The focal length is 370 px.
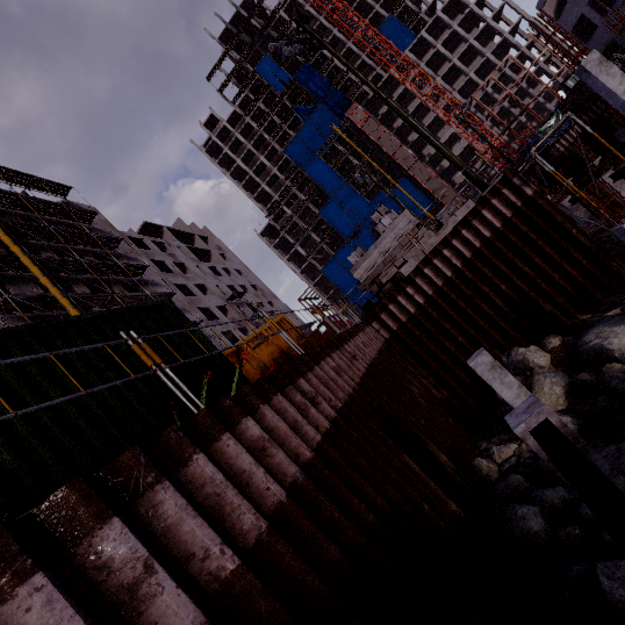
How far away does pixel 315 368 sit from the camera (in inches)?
280

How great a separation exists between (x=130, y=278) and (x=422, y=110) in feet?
212

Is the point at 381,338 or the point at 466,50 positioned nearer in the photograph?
the point at 381,338

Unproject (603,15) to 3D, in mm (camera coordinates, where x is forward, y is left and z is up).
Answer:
(36119, -28114, 28499)

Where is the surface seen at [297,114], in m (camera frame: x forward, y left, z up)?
(79.49, 2.78, 40.70)

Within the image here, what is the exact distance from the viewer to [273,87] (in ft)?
263

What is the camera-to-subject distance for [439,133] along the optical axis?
73.5m

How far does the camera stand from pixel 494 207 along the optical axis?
13967 mm

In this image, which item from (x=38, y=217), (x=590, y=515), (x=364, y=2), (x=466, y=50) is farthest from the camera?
(x=364, y=2)

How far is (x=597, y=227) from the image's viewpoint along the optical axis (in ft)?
48.6

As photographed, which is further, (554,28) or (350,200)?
(350,200)

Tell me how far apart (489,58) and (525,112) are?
11.4 meters

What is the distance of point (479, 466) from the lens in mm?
9569

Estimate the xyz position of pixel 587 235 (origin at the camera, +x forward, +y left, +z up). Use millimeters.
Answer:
(13294, -10067, 2801)

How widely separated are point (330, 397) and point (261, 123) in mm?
87346

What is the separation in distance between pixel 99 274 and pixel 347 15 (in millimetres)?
60858

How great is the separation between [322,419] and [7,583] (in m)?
4.10

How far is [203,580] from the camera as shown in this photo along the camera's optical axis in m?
2.61

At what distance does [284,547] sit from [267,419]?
66.5 inches

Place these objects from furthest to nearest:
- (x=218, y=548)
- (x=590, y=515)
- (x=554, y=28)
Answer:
1. (x=554, y=28)
2. (x=590, y=515)
3. (x=218, y=548)

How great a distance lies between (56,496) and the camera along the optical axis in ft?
7.73

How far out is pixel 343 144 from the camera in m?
78.9

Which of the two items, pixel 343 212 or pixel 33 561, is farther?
pixel 343 212
